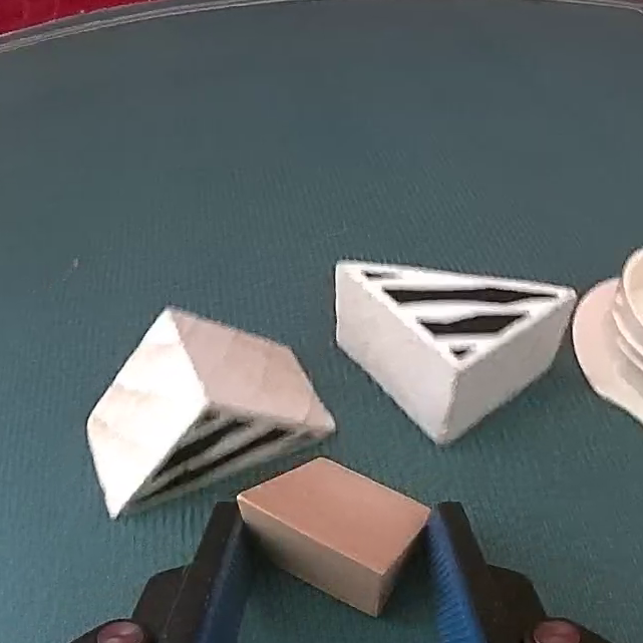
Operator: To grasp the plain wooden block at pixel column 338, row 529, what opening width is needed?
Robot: Approximately 3.1 cm.
